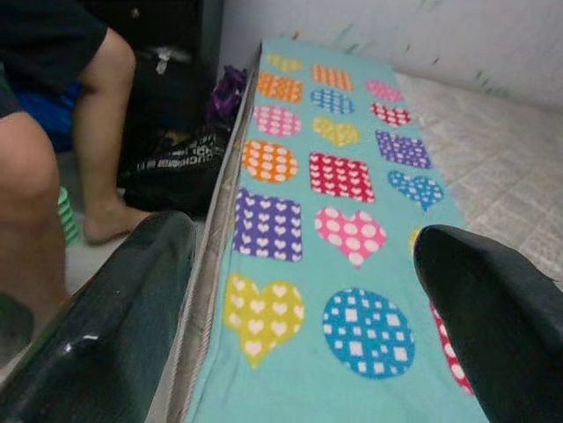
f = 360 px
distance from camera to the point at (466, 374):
80 millimeters.
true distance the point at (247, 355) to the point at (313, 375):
82 millimeters.
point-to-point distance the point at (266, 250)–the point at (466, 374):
477 millimeters.
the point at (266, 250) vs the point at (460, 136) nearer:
The point at (266, 250).
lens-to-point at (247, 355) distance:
424 millimeters.
